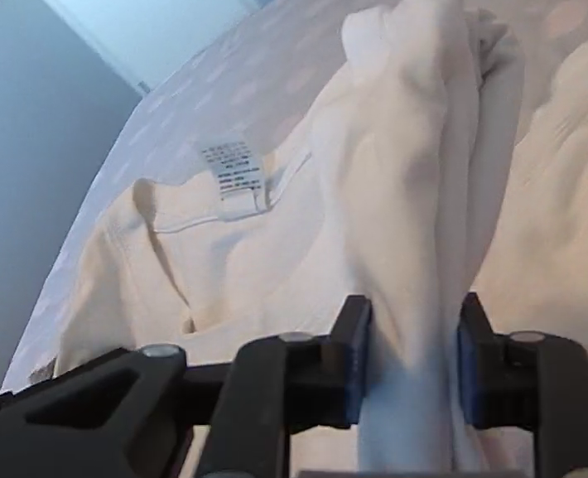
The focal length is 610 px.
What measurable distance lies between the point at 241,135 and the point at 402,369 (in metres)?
1.098

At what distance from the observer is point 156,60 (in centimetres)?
296.2

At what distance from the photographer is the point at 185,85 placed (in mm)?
1697

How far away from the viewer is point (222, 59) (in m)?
1.593

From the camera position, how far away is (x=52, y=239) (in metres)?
2.456

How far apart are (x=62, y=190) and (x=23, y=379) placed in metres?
1.443

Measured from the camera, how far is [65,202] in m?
2.560

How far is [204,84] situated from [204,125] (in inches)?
9.39

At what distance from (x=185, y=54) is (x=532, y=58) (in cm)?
243.1

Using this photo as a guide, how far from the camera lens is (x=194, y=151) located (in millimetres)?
1314

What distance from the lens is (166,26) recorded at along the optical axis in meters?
2.794

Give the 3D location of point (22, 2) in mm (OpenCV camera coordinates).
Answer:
(-1343, -1057, 2627)

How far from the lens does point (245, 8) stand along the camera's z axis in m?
2.634

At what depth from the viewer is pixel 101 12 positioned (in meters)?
2.786

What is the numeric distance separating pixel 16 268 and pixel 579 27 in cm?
221.0

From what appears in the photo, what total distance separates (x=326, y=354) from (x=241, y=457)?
3.3cm

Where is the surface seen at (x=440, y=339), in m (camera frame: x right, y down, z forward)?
(0.027, 0.019, 0.115)

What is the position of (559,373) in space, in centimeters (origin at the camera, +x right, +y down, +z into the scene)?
(3.6, 1.9, 7.9)
